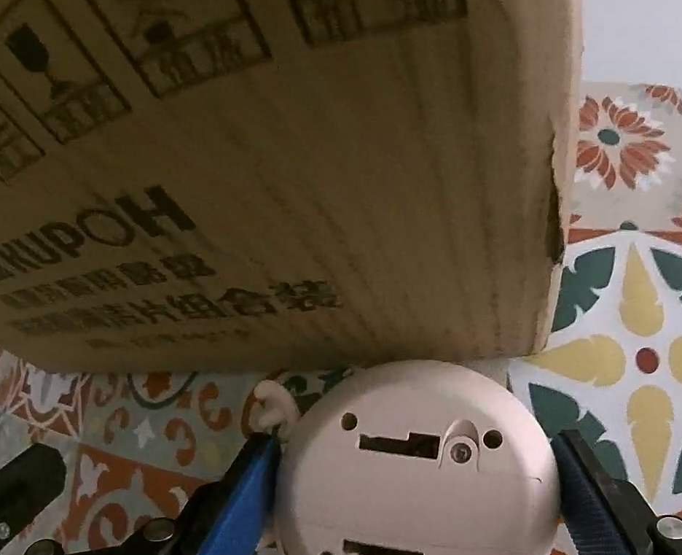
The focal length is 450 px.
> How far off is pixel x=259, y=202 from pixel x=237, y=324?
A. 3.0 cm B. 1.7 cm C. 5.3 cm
C
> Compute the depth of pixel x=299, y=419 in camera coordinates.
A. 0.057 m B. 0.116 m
B
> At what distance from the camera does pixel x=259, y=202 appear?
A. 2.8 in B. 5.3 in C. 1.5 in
A
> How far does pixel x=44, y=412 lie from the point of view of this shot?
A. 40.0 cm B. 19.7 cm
B
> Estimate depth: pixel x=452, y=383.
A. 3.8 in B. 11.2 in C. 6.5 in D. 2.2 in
A
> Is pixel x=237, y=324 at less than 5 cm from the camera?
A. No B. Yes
A
